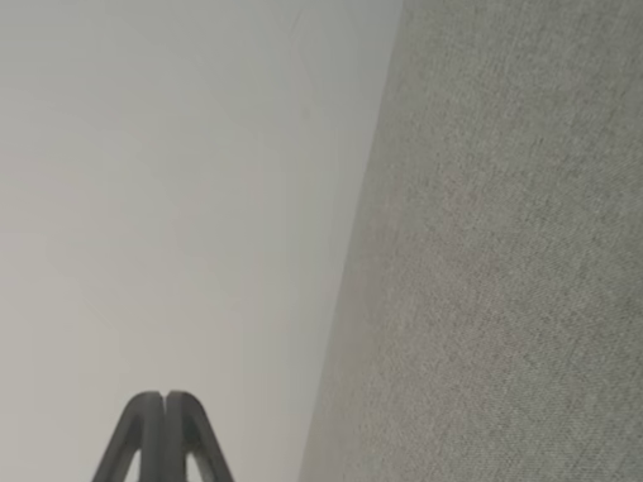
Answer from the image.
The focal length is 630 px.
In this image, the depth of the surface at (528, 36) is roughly 23.4 cm.
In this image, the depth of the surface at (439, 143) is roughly 29.3 cm.
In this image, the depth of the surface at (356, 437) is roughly 37.2 cm.
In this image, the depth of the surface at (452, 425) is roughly 26.3 cm.
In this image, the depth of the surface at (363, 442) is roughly 35.8 cm.
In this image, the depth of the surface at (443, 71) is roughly 29.5 cm.
